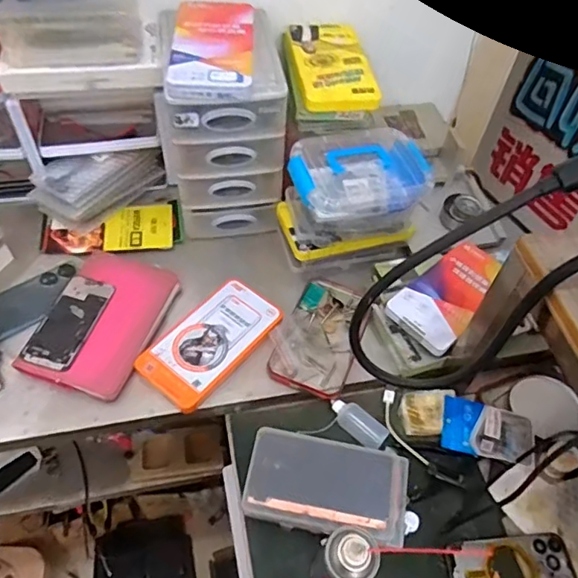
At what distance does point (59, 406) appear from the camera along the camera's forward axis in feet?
2.167

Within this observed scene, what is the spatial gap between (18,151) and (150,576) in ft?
3.226

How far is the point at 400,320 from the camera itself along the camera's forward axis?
28.50 inches

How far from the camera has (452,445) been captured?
0.673 m

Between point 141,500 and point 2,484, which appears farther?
point 141,500

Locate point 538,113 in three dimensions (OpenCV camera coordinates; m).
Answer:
(0.784, -0.550, 1.652)

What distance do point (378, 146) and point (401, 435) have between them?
386 millimetres

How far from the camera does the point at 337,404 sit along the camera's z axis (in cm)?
69.1

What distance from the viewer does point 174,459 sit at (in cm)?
90.4

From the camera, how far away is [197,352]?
27.35 inches

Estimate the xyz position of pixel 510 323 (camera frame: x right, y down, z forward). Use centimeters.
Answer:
(22.0, 3.4, 52.4)

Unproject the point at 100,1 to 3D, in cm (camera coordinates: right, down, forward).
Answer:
(-24.5, -37.5, 68.7)

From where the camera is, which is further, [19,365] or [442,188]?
[442,188]

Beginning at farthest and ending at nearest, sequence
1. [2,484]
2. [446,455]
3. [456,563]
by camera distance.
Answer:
[2,484]
[446,455]
[456,563]

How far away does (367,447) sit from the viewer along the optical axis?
65.1 cm

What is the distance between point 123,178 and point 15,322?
0.269 meters

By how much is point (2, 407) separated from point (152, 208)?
370 mm

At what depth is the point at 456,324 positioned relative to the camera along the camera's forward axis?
0.714 metres

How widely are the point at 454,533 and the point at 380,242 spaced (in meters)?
0.398

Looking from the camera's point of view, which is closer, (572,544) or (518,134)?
(572,544)

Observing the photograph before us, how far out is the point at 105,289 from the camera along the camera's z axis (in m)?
0.741

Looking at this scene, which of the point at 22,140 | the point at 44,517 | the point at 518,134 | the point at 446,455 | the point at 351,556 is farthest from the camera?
the point at 518,134

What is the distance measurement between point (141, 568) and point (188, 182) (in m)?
0.958
